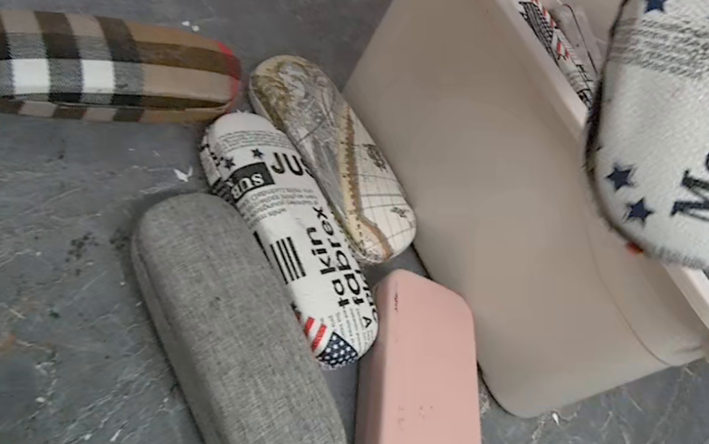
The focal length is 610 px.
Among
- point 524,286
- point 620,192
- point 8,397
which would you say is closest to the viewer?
point 620,192

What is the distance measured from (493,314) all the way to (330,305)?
0.118m

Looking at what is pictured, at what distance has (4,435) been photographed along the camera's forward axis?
0.270 meters

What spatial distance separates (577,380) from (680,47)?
250 millimetres

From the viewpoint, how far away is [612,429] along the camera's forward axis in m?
0.464

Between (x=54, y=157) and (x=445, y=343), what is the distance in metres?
0.247

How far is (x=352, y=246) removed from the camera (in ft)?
1.298

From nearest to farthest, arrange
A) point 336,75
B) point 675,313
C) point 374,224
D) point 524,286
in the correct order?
point 675,313 → point 524,286 → point 374,224 → point 336,75

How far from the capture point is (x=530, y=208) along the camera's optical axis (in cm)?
35.4

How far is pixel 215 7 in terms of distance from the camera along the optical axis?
0.468 meters

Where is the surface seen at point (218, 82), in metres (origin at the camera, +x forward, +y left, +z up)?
(0.385, 0.086, 0.085)

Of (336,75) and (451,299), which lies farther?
(336,75)

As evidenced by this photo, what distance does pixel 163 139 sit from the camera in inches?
15.08

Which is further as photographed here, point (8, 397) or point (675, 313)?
point (675, 313)

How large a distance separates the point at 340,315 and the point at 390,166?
13.5 centimetres

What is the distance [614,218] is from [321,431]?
0.618 feet

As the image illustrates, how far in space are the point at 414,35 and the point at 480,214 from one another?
0.119 meters

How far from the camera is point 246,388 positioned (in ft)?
0.973

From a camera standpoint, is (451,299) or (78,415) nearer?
(78,415)

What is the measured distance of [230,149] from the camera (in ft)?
1.190

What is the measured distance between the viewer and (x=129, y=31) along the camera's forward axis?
1.190ft

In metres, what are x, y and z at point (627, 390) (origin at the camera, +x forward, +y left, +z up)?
(0.496, -0.222, -0.126)

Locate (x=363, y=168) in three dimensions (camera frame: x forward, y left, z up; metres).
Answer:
(0.411, -0.007, 0.036)
